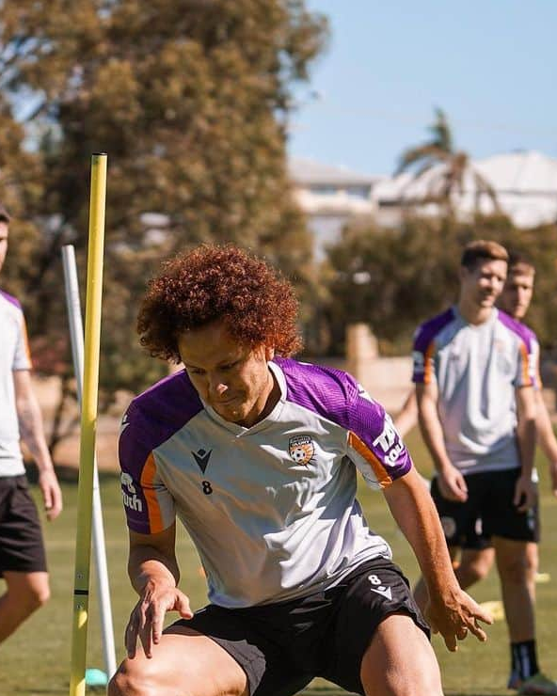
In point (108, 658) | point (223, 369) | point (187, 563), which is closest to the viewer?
point (223, 369)

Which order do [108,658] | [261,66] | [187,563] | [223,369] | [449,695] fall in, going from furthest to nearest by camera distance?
[261,66]
[187,563]
[449,695]
[108,658]
[223,369]

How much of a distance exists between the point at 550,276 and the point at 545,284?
0.52 m

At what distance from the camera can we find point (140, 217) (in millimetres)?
44493

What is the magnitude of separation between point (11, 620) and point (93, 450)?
3.80m

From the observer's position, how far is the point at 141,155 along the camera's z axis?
42754 millimetres

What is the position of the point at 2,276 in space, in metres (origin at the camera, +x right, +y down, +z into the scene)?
(-6.71, -1.74, 40.99)

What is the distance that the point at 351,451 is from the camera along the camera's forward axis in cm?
505

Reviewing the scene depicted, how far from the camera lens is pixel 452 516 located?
34.8 ft

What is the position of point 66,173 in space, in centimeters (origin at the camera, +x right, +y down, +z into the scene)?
(-543, -445, 4326)

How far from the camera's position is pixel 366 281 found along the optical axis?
67.6 meters

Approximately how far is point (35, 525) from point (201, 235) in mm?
33706

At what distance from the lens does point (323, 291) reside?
48.1 meters

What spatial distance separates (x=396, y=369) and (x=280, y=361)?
5362cm

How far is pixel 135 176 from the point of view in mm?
42411

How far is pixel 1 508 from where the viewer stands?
8.73 metres

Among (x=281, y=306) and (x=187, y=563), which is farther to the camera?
(x=187, y=563)

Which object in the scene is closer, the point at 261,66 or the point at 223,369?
the point at 223,369

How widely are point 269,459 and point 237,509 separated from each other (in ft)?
0.65

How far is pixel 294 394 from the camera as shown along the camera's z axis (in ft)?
16.4

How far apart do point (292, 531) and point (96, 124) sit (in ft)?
123

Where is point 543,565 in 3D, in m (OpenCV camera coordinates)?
(3.38, 2.78, 21.34)

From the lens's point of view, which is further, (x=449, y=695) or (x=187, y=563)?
(x=187, y=563)
